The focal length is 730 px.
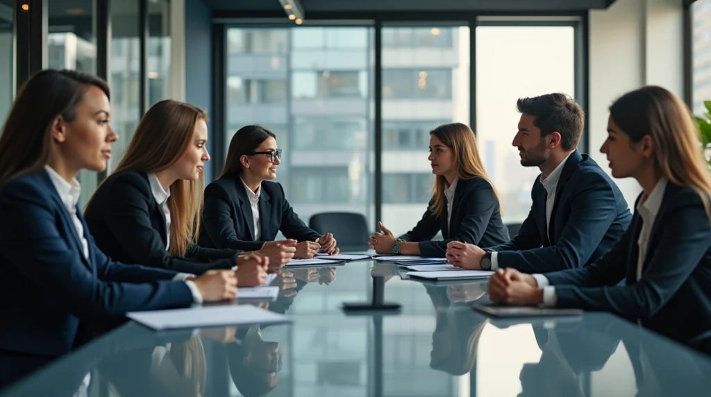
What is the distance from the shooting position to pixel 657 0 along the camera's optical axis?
268 inches

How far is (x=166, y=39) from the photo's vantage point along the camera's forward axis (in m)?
6.55

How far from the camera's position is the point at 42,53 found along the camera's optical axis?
4.25 meters

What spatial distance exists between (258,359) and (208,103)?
629 centimetres

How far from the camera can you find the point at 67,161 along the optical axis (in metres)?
1.92

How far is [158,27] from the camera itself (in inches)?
251

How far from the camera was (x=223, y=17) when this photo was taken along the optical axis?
7172 millimetres

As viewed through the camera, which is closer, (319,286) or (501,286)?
(501,286)

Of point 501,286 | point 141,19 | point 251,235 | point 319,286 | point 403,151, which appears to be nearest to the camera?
point 501,286

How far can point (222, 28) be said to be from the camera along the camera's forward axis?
7320 mm

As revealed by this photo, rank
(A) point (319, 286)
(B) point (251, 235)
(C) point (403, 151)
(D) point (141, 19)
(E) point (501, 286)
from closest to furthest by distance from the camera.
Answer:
(E) point (501, 286) < (A) point (319, 286) < (B) point (251, 235) < (D) point (141, 19) < (C) point (403, 151)

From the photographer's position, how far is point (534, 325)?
5.32ft

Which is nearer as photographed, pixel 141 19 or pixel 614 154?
pixel 614 154

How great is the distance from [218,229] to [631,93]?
226 cm

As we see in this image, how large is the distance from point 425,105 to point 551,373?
6.25m

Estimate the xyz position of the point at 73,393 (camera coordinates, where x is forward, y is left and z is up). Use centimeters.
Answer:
(102, 40, -27)

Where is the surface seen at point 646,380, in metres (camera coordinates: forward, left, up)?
(1.13, -0.45, -0.28)

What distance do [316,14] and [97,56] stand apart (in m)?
2.51

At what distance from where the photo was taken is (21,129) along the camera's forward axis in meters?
1.85

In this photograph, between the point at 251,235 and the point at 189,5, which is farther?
the point at 189,5

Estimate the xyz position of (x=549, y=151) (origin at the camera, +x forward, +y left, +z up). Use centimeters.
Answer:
(315, -84, 20)

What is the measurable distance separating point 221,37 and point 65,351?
589 cm

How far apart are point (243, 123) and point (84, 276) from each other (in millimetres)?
5871
